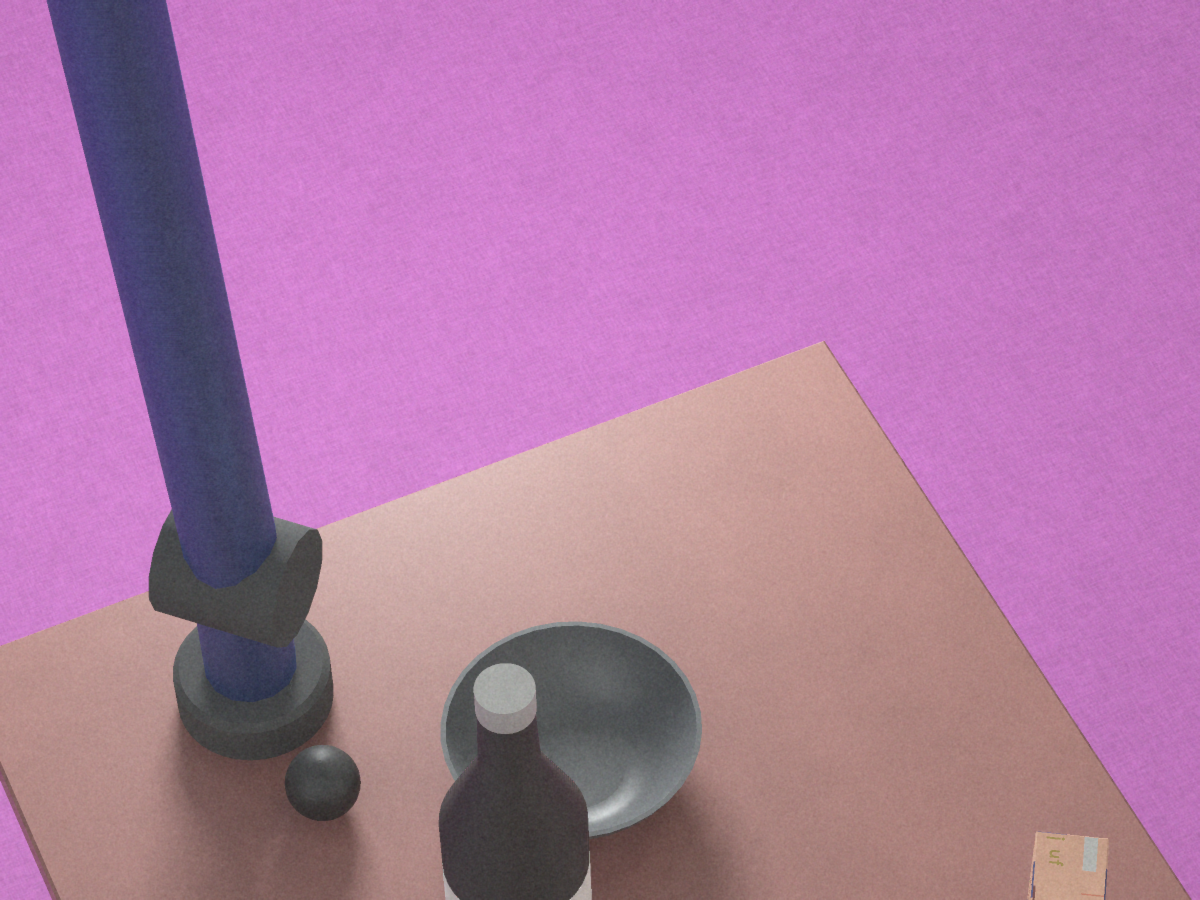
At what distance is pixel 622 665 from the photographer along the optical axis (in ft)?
7.181

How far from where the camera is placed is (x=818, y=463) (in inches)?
90.91

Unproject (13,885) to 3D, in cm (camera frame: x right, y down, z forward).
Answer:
(-46.3, 34.4, 301.0)

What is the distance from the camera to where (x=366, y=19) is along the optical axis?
11.825 feet

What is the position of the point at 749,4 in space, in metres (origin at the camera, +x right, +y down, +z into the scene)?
(0.141, -0.422, 3.607)

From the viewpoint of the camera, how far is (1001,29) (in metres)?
3.580

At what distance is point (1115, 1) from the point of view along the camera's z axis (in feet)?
11.811

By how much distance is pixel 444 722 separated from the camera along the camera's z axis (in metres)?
2.146

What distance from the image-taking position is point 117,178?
1787mm

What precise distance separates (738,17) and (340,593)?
1457 millimetres

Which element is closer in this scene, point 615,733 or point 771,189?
point 615,733

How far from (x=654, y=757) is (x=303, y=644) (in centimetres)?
21.2

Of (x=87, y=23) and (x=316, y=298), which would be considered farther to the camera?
(x=316, y=298)

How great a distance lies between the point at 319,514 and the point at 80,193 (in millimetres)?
441

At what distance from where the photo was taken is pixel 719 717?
2194mm

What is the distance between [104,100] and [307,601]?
0.461m
